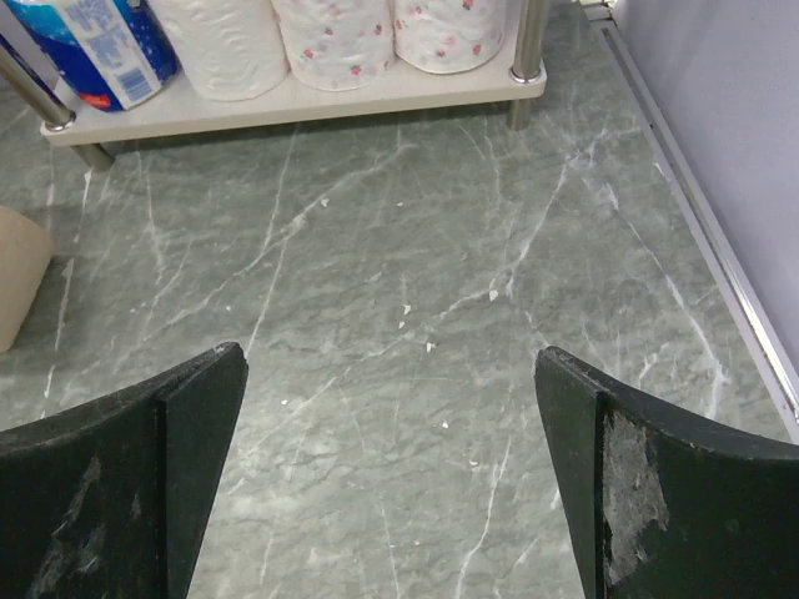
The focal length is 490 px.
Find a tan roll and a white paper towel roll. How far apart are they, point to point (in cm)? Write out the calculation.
Tan roll: at (26, 243), depth ≈ 43.4 cm
White paper towel roll: at (340, 40), depth ≈ 42.6 cm
Gap across the image ≈ 33.2 cm
Depth gap = 43.4 - 42.6 = 0.8 cm
Total distance = √(gap across the image² + depth gap²) = √(33.2² + 0.8²) = 33.2 cm
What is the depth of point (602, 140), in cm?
51.0
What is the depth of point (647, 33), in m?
0.58
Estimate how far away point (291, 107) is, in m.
0.47
